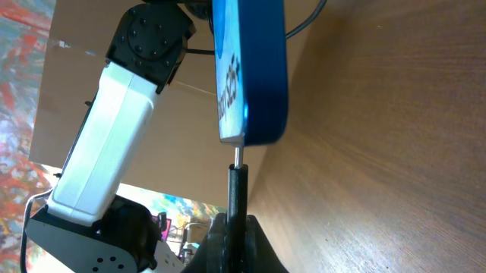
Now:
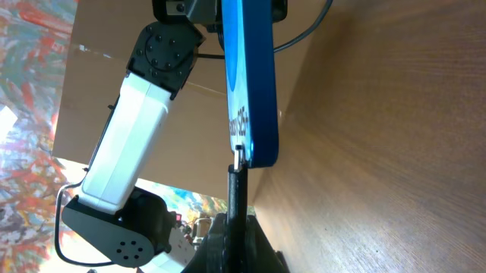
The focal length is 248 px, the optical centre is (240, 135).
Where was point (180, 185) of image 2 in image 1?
[170, 191]
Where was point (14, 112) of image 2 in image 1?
out of view
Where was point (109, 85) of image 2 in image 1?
[90, 83]
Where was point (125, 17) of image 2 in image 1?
[110, 12]
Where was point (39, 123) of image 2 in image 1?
[20, 126]
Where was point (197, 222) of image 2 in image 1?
[187, 227]
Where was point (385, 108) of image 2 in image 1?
[391, 109]
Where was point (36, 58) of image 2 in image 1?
[17, 56]
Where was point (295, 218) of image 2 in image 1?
[291, 227]
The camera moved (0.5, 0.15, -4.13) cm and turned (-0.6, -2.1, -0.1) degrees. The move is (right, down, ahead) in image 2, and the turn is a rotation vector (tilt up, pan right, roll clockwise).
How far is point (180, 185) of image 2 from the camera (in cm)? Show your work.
In image 1: (170, 191)
Lens distortion: small
Corrected for the turn = (170, 191) rotated by (0.6, 2.1, 0.1) degrees = (180, 188)
Parallax in y = 188 - 185 = 3 px, too small to triangulate
Estimated depth ≈ 94.7 cm
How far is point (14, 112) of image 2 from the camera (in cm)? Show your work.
In image 1: out of view, so can't triangulate
Estimated depth ≈ 215.0 cm
